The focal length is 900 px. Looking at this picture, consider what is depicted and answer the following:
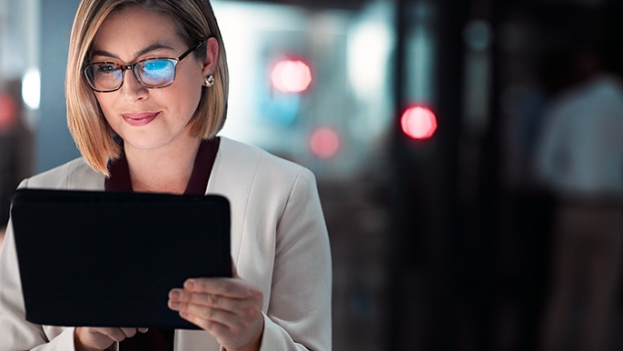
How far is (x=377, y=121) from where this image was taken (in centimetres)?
459

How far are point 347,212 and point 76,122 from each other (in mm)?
3805

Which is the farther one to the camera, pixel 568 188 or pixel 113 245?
pixel 568 188

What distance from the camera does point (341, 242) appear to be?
15.0 ft

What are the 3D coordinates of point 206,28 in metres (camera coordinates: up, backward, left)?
(0.13, -0.82, 0.10)

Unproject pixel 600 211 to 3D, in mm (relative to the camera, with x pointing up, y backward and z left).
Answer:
(-199, -4978, -1601)

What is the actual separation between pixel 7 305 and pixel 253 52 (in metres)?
2.76

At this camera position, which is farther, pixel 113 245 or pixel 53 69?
pixel 53 69

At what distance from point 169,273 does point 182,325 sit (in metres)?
0.04

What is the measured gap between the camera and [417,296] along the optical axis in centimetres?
485

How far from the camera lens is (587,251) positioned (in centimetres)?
511

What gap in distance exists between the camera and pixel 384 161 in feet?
15.3

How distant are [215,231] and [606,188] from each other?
14.7 ft

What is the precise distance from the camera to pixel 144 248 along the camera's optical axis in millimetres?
719

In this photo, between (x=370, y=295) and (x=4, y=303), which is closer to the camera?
(x=4, y=303)

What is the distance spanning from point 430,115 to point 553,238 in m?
1.53

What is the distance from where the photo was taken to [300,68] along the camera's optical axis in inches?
180

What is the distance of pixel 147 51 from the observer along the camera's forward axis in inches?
30.8

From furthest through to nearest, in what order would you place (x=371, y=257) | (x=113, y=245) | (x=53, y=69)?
(x=371, y=257)
(x=53, y=69)
(x=113, y=245)

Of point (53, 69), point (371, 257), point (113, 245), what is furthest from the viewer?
point (371, 257)

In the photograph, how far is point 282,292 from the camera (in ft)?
2.76

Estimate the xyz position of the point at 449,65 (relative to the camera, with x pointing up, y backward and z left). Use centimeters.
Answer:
(56, -456, -70)

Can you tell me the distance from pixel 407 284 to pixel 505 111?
4.34 ft
